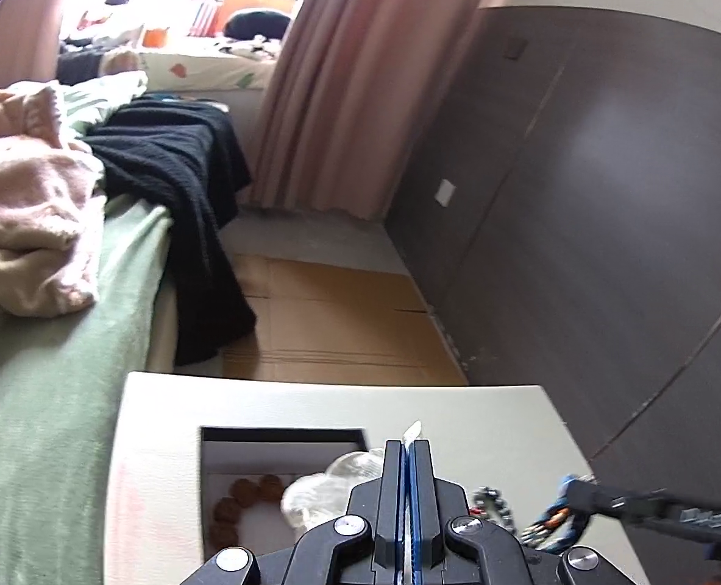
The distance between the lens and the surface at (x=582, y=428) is 65.9 cm.
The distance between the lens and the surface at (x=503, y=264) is 99.4 cm.
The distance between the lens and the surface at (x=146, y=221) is 46.3 cm.
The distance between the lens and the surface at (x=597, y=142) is 71.4 cm.
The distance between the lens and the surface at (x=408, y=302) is 132.5 cm.
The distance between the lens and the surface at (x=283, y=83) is 124.1 cm.
